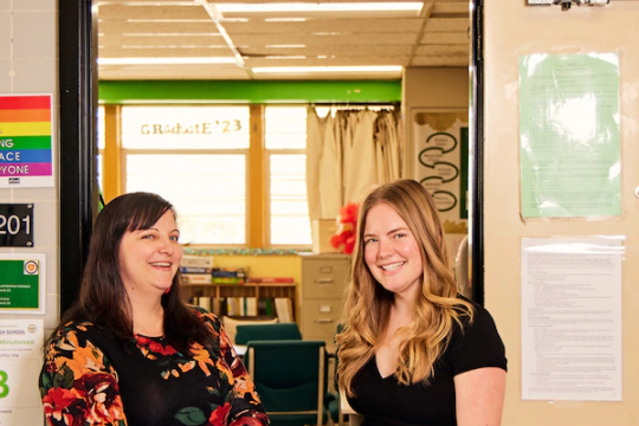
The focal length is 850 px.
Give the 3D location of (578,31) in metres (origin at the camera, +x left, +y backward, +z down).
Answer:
(-0.66, -2.19, -0.46)

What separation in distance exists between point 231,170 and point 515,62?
688cm

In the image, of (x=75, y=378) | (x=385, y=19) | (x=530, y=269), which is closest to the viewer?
(x=75, y=378)

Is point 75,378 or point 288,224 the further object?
point 288,224

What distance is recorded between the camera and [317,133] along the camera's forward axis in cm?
880

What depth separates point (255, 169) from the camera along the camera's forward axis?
8.90 m

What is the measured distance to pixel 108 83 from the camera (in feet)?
28.4

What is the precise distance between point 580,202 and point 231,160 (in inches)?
274

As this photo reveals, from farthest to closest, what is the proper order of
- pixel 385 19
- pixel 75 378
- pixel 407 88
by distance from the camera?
pixel 407 88, pixel 385 19, pixel 75 378

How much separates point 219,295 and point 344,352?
6477 mm

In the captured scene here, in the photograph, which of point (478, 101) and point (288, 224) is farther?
point (288, 224)

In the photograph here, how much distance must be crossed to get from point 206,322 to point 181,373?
0.18 metres

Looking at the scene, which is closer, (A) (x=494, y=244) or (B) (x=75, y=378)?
(B) (x=75, y=378)

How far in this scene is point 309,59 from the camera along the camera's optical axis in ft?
24.9

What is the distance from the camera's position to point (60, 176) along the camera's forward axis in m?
2.25

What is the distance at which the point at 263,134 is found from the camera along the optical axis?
29.3 ft

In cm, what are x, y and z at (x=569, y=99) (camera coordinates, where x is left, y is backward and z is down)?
(-63, -219, -29)

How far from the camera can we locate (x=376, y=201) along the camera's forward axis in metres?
1.82

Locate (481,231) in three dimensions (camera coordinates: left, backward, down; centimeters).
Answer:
(-42, -223, 5)

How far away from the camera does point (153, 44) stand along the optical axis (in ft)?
22.0

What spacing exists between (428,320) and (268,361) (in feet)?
12.0

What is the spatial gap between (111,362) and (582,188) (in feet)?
4.06

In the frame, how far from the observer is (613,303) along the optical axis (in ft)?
7.12
